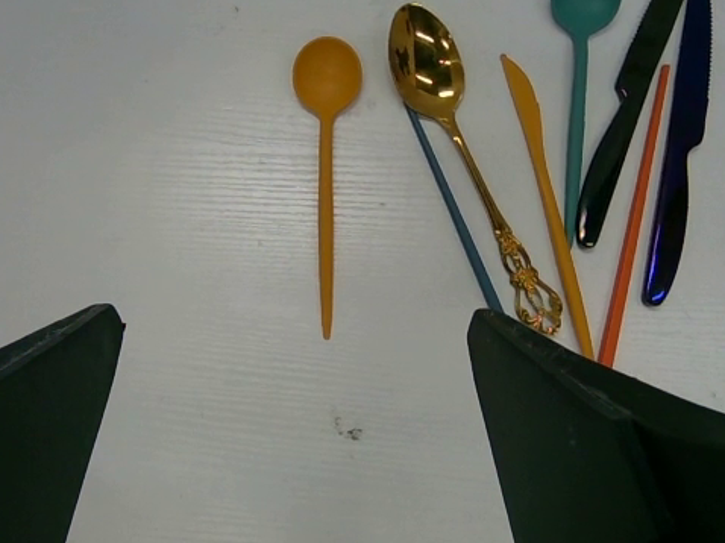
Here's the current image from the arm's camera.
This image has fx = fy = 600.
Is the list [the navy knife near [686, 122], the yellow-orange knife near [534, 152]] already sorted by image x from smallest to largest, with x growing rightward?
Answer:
no
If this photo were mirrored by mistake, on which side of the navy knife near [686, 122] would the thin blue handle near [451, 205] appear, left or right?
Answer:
right
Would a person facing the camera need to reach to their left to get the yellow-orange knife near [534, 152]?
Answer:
yes
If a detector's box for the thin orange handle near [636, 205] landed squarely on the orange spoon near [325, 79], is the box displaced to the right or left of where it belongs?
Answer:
left
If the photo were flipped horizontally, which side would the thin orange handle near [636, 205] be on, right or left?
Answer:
left
